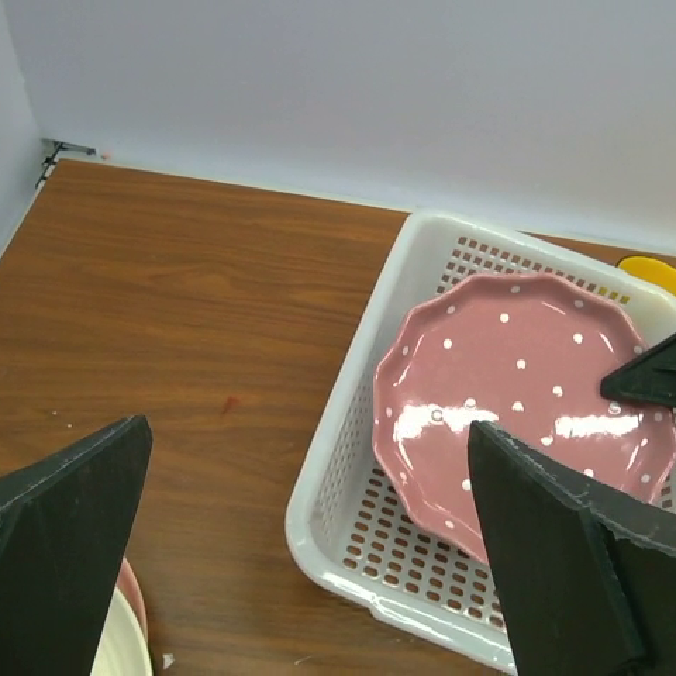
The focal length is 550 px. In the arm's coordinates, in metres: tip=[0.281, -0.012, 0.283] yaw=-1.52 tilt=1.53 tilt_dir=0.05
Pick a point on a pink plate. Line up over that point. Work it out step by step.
Pink plate: at (514, 351)
Going straight down, the gripper lands at: (256, 640)
Offset right in the image ~ 0.157 m
Offset up in the image ~ 0.161 m
Image right, in the arm's axes = (cos(yaw), sin(yaw)) = (cos(-1.52), sin(-1.52)) = (0.051, -0.999)
Image up, in the arm's axes = (-sin(yaw), cos(yaw)) = (0.999, 0.051)
Move = offset right * image right + offset up * image up = 0.157 * (0.051, -0.999) + 0.161 * (0.999, 0.051) = (0.169, -0.149) m
Target = tip + move = (0.281, -0.012) + (0.169, -0.149) = (0.450, -0.161) m
Distance to move = sqrt(0.169**2 + (-0.149)**2) = 0.225 m
Lined up to begin with (within 0.02 m)? 0.225 >= 0.02, so no
